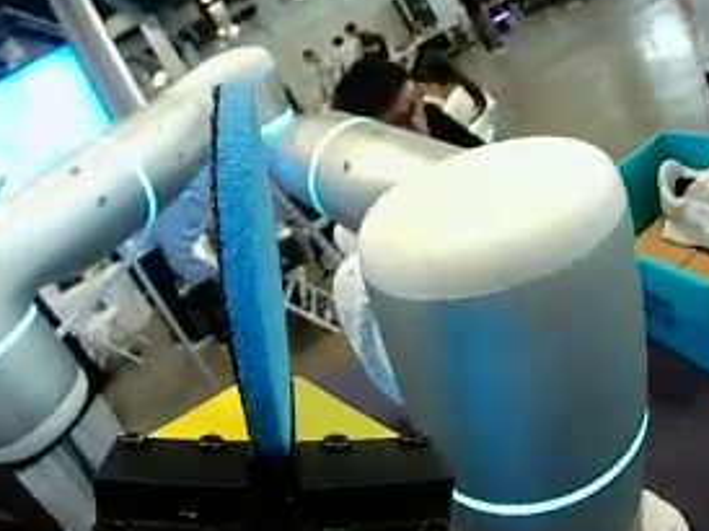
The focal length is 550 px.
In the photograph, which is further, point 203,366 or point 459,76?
point 203,366

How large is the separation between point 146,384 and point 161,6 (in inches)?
214.49

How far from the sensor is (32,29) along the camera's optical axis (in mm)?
5399

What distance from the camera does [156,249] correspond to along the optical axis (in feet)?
11.498

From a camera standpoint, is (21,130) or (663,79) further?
(663,79)

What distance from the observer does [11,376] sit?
34.9cm

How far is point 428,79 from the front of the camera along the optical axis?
2.263m

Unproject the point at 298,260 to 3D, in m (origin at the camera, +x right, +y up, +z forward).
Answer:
(-0.293, 0.027, 2.879)

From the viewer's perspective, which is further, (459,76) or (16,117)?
(459,76)

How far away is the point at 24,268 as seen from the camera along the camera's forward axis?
37.2 centimetres

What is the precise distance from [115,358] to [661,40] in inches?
219.19

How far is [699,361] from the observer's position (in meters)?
0.572

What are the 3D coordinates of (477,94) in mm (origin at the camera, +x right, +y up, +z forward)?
(559, 734, 2286)

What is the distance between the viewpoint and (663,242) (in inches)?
32.18

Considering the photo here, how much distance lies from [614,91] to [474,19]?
3.740 m

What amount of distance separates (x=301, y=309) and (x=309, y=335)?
16.7cm

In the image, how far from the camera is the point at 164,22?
21.657ft
